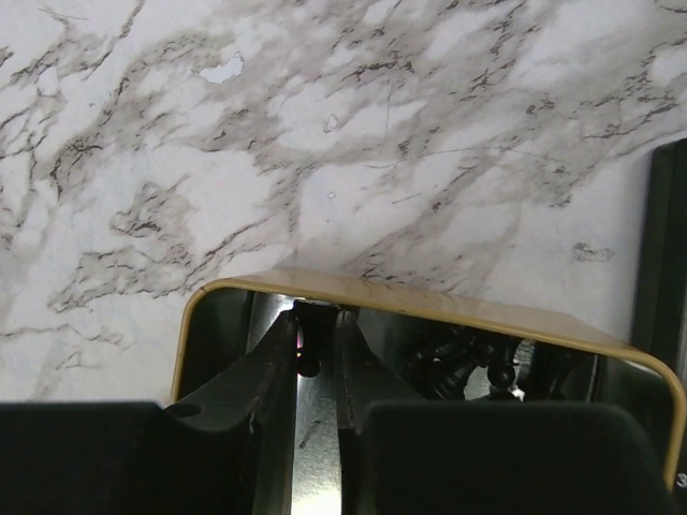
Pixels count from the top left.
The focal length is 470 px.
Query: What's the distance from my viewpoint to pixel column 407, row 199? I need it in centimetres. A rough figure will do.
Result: 15 centimetres
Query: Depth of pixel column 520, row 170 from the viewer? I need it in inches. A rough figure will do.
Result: 6 inches
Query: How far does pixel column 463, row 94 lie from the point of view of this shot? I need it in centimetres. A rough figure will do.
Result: 15 centimetres
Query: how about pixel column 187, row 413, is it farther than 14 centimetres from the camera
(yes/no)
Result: No
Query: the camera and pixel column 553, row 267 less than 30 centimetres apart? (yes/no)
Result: Yes
